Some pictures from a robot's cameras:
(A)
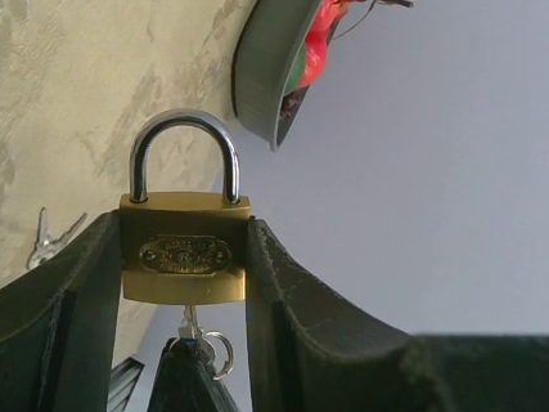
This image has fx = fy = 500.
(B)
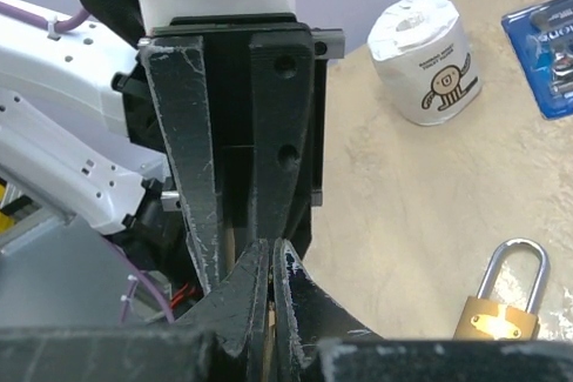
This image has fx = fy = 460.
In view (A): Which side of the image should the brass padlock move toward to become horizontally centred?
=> right
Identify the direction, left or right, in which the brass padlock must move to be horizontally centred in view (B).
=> left
